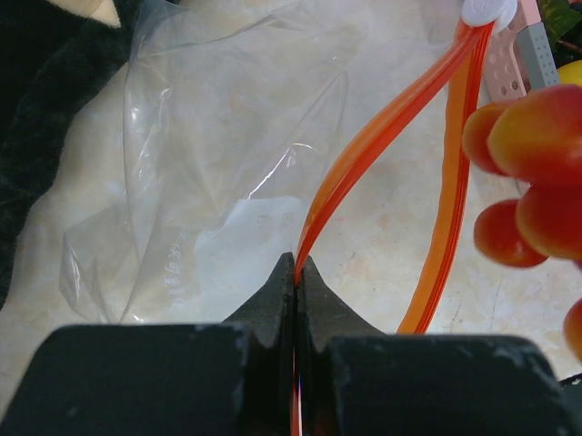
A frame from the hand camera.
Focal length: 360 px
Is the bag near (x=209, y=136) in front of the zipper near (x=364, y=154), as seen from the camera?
No.
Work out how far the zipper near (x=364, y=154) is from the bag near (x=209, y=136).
22.3 cm or so.
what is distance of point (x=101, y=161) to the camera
Point (x=101, y=161) sits about 30.6 cm away.
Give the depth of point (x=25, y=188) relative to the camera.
Looks like 25.4 cm.
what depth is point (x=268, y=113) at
Point (x=268, y=113) sits about 31.7 cm away.
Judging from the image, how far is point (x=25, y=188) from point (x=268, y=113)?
~19.6 cm
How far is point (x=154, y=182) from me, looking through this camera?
Looks like 31.1 cm.
